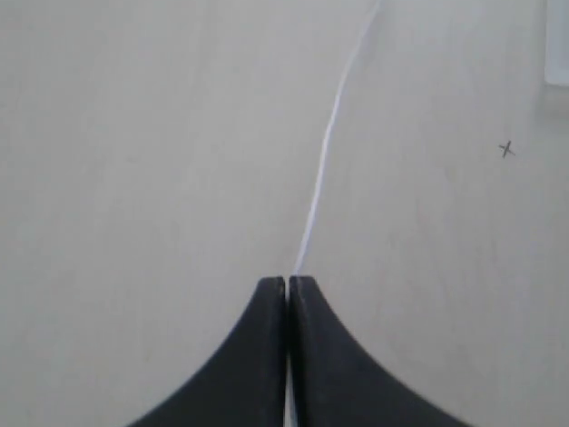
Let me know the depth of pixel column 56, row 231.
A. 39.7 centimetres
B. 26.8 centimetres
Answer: B
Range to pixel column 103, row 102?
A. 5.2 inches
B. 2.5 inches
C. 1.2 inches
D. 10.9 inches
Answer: D
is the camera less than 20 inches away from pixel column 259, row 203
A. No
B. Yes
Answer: B
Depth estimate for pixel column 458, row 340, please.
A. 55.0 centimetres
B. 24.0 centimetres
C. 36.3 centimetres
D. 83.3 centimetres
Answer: B
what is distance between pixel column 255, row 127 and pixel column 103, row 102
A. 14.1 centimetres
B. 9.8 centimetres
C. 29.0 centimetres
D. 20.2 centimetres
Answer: B
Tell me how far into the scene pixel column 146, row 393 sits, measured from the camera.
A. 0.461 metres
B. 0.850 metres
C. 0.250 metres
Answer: C
